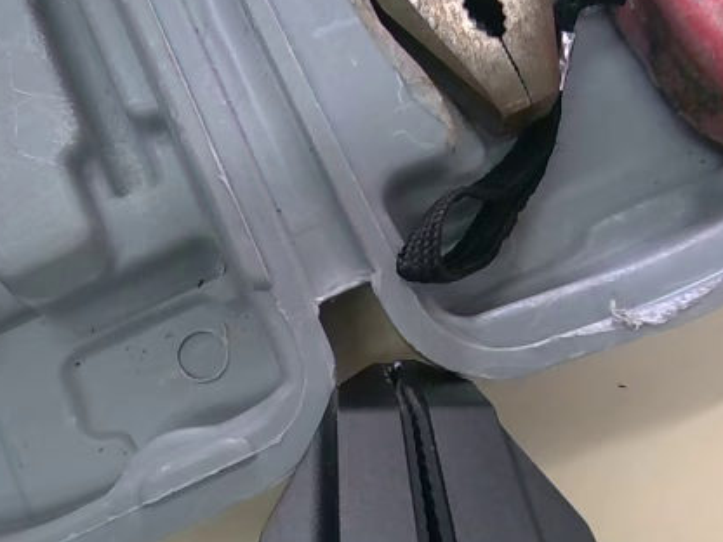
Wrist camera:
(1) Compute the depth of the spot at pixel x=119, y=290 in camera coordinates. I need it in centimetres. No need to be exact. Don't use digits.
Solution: ten centimetres
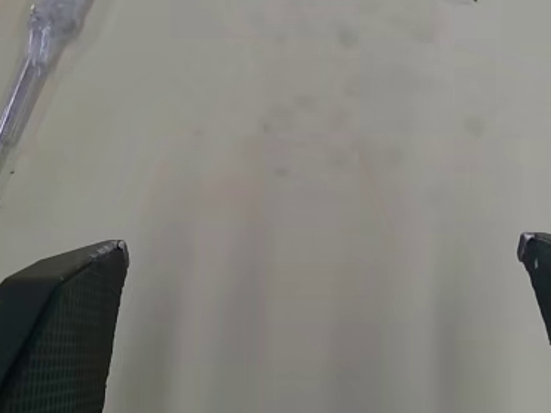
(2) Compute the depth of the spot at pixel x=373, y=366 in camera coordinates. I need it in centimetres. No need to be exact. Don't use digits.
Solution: sixteen centimetres
